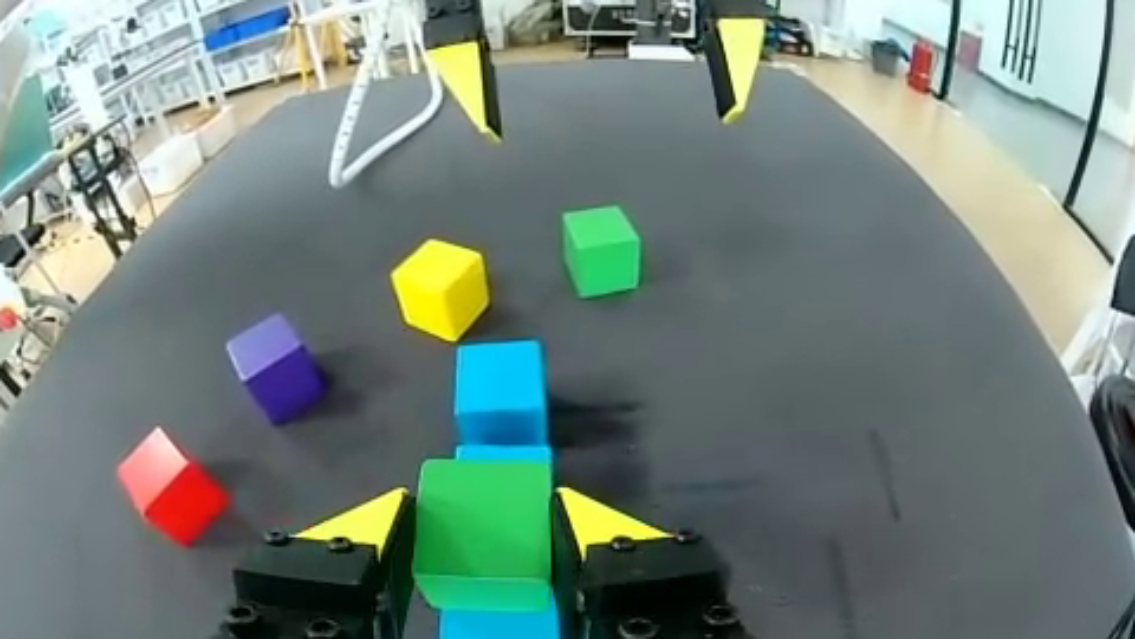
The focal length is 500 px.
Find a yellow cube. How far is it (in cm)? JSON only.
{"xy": [440, 282], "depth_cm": 21.1}
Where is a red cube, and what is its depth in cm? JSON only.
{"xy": [171, 491], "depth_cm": 14.6}
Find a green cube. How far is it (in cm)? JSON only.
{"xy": [481, 510], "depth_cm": 9.8}
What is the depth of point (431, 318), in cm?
22.4
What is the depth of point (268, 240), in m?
0.314
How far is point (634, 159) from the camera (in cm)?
33.4
